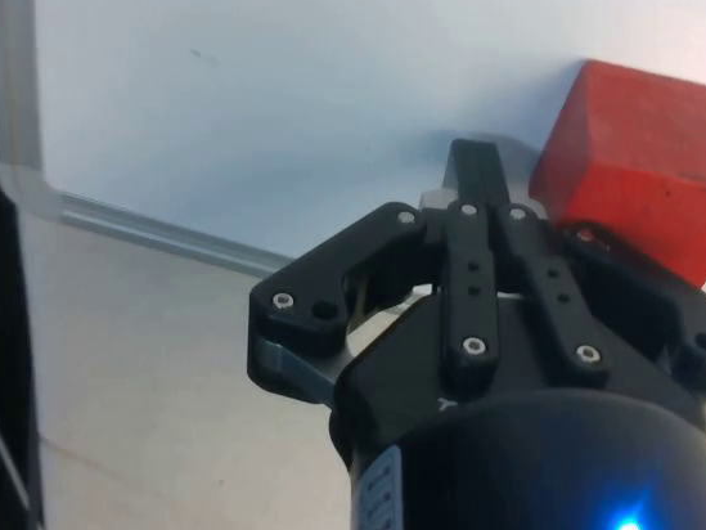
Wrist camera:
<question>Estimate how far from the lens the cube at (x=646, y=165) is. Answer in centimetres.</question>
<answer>21.1 cm</answer>
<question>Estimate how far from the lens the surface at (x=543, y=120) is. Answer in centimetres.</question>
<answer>26.0 cm</answer>
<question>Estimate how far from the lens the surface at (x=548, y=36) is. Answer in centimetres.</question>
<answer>23.9 cm</answer>
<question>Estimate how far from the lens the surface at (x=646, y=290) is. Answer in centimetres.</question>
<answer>17.3 cm</answer>
